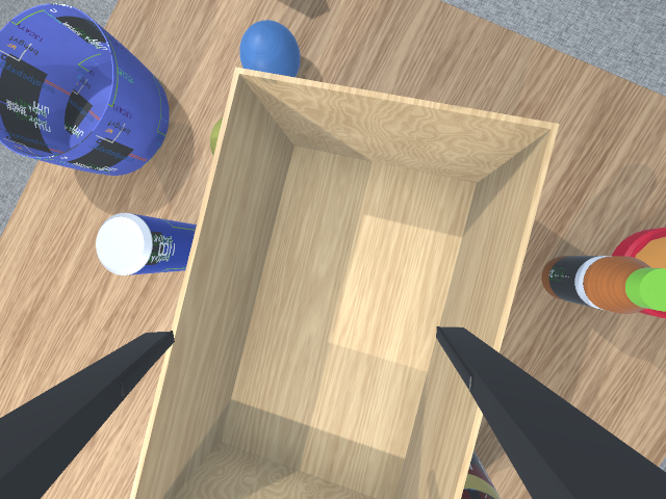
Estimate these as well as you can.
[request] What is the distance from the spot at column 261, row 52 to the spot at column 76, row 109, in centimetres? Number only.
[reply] 28.8
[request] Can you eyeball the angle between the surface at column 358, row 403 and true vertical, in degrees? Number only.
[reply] 90
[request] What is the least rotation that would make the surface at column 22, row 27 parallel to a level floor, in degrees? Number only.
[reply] 90
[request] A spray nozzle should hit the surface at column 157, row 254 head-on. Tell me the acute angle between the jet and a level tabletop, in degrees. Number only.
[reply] 0
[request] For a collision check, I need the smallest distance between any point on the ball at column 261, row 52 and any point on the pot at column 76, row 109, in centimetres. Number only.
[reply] 11.4
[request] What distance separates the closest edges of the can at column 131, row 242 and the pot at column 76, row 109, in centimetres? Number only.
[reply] 10.7
